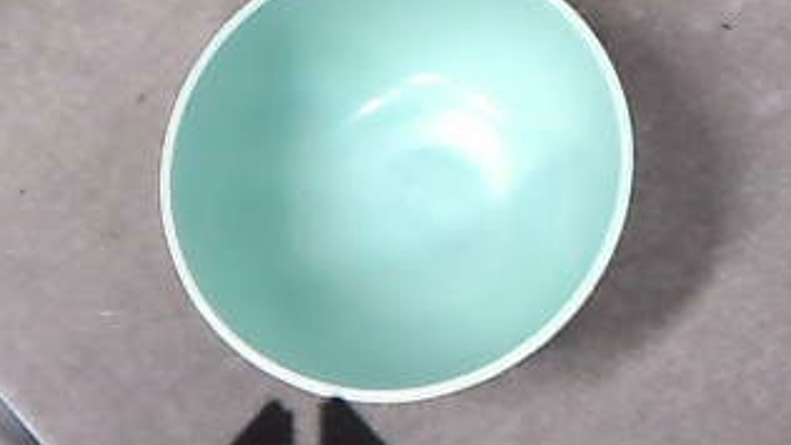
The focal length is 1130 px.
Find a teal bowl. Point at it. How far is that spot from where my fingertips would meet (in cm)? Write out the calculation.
Where the fingertips would meet: pixel (309, 437), depth ≈ 12.3 cm
Teal bowl: pixel (396, 171), depth ≈ 33.5 cm
Ahead = object depth − fingertip depth = 33.5 − 12.3 = 21.2 cm
Right of the fingertips ≈ 2.8 cm
Down from the fingertips ≈ -2.8 cm
Straight-line distance = √(ahead² + right² + down²) = √(21.2² + 2.8² + (-2.8)²) = 21.6 cm
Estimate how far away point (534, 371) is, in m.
0.315
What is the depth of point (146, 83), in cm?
37.3
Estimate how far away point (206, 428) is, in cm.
33.5
